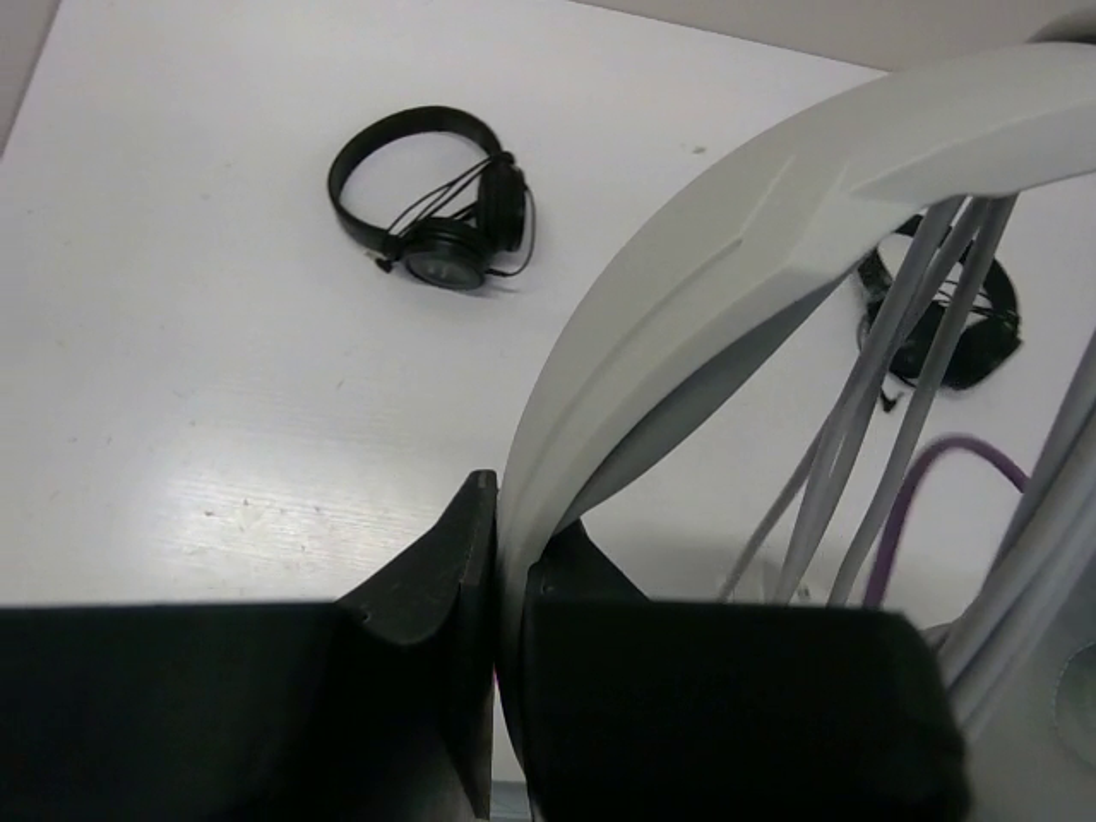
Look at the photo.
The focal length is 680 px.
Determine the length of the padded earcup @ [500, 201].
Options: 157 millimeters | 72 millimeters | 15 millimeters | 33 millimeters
72 millimeters
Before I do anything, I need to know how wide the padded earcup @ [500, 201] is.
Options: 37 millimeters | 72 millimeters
37 millimeters
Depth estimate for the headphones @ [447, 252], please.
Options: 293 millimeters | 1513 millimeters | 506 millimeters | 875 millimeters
506 millimeters
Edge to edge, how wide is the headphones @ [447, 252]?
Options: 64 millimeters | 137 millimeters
137 millimeters
